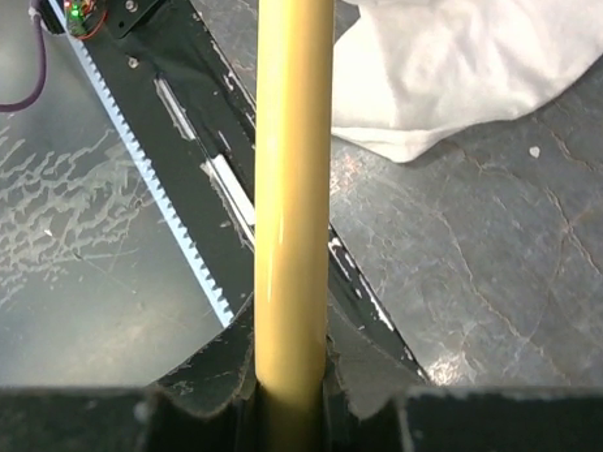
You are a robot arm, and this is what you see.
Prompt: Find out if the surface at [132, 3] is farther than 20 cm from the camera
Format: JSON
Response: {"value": true}

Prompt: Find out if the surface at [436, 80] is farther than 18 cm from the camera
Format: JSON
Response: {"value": true}

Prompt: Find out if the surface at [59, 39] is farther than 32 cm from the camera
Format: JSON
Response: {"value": true}

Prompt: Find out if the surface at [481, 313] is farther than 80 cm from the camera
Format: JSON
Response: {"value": false}

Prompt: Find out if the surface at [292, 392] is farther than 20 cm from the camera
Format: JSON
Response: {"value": false}

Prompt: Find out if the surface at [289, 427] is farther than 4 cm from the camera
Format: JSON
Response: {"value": true}

